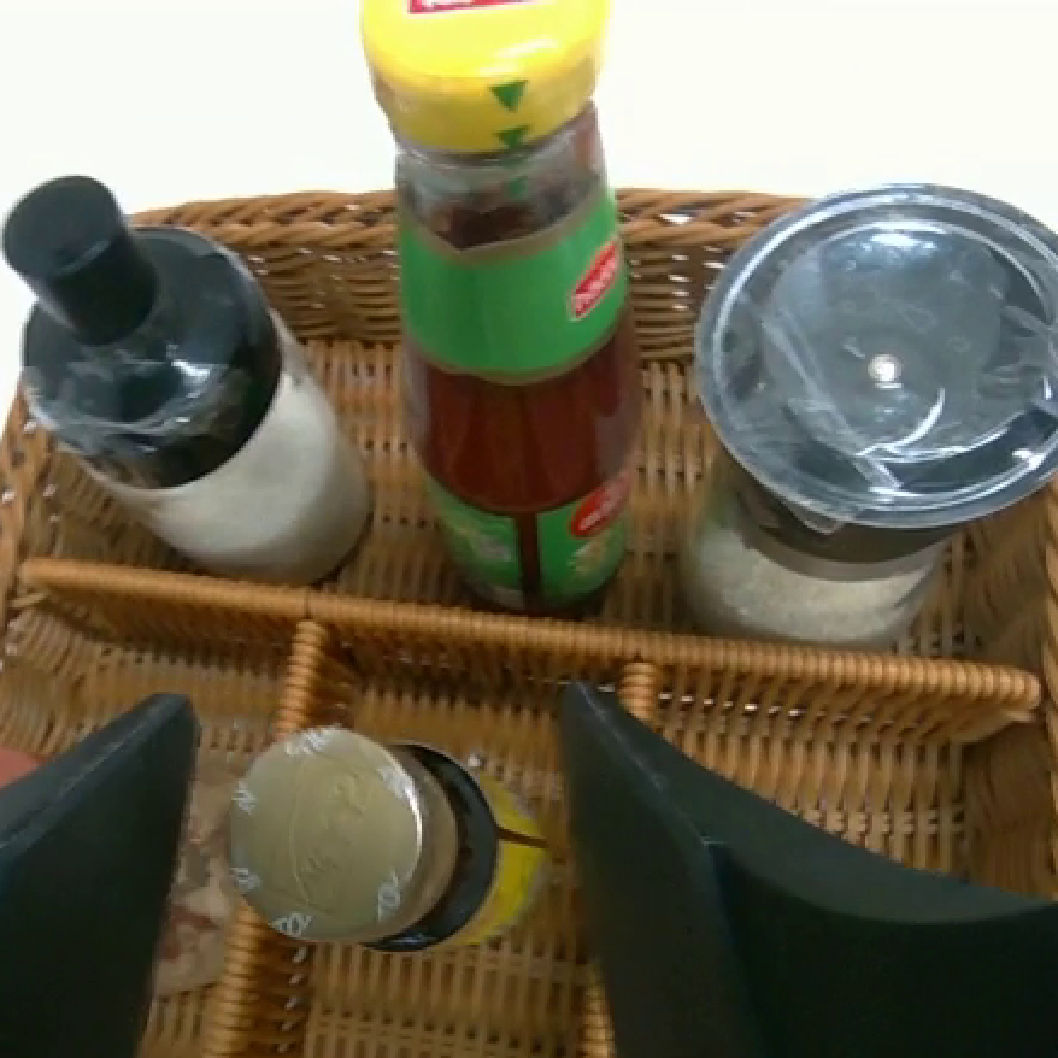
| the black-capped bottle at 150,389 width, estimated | 5.6 cm |
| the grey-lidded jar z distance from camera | 15.1 cm |
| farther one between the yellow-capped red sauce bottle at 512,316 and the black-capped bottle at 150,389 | the black-capped bottle |
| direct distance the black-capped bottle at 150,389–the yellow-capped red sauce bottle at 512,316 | 8.6 cm |
